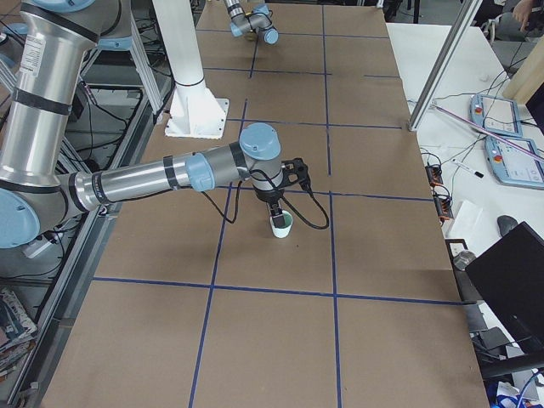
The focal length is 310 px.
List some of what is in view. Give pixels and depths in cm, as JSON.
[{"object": "stack of books", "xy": [18, 331], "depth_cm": 151.7}, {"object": "aluminium frame post", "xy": [446, 63], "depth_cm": 114.8}, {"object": "steel tumbler cup", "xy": [462, 259], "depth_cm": 108.8}, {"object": "black laptop", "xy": [510, 274], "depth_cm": 82.5}, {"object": "white mounting column", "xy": [193, 110], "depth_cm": 136.0}, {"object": "cardboard post", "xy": [528, 77], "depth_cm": 159.7}]
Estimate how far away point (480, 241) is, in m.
1.232
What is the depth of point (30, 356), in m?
1.562
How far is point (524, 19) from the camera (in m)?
1.701
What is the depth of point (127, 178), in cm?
71.5
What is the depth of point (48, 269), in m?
1.814
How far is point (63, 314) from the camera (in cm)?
179.3
